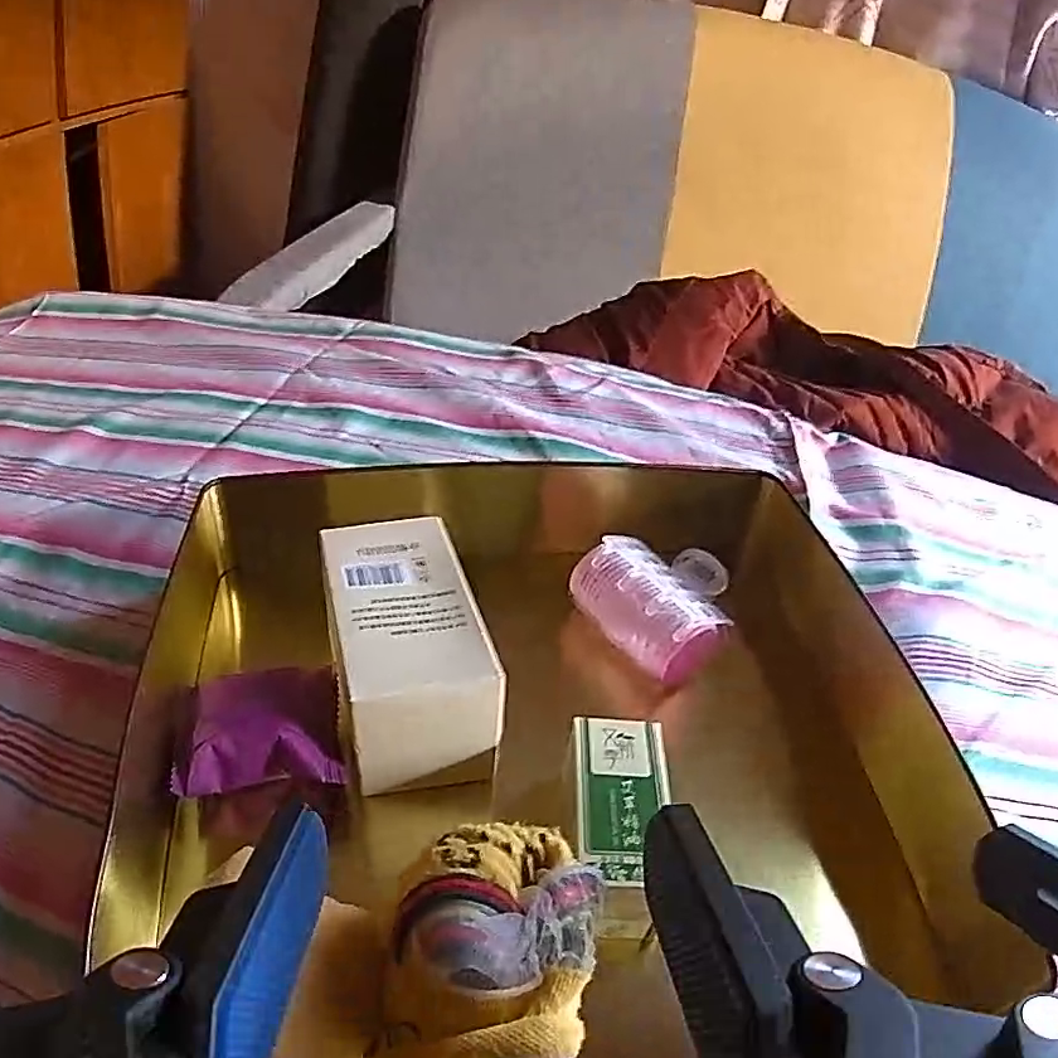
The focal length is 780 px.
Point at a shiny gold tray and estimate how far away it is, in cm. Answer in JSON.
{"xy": [867, 642], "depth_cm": 29.1}
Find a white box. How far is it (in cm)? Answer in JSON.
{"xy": [420, 674], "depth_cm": 24.9}
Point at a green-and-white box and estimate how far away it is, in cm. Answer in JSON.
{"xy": [617, 787], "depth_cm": 24.1}
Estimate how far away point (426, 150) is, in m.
0.944
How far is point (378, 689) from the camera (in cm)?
24.3
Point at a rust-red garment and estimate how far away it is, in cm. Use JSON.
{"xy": [879, 378], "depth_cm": 61.6}
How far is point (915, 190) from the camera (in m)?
0.818
